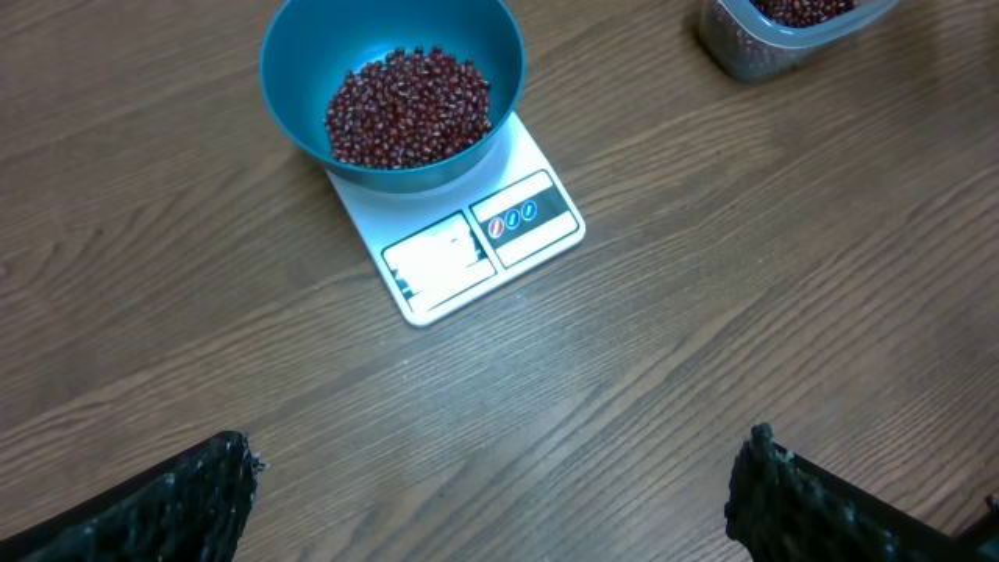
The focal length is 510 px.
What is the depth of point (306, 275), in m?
0.380
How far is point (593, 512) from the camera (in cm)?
34.0
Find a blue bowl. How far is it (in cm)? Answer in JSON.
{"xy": [331, 36], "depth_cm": 36.5}
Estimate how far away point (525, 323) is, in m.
0.377
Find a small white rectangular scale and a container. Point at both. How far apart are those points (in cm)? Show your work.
Small white rectangular scale: at (456, 236), depth ~ 37.4 cm
Container: at (754, 46), depth ~ 40.0 cm
Gap across the image ~ 28.0 cm
Depth gap = 40.0 - 37.4 = 2.6 cm
Straight-line distance = sqrt(gap across the image**2 + depth gap**2) = sqrt(28.0**2 + 2.6**2) = 28.1 cm
